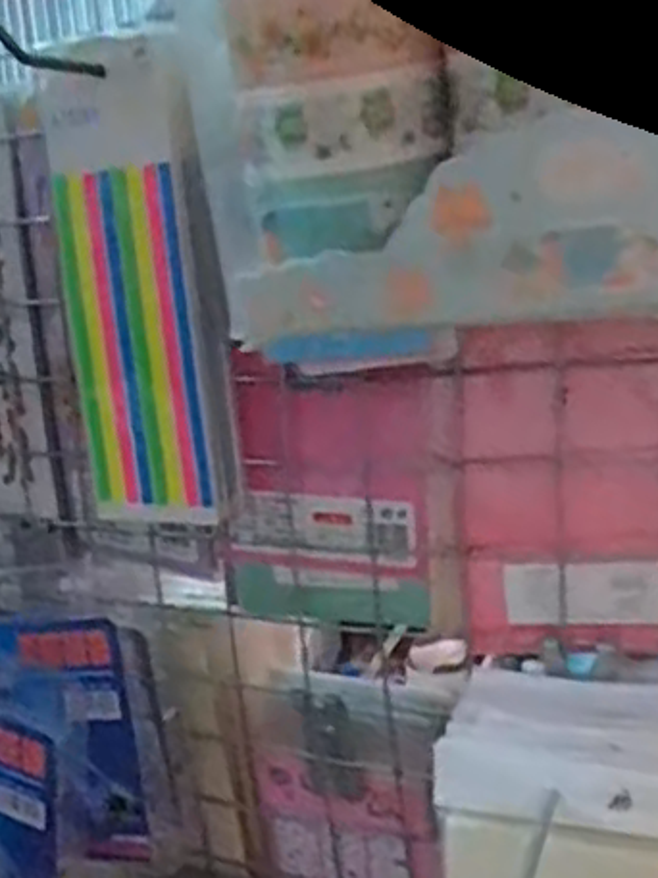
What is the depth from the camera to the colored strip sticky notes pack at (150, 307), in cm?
45.0
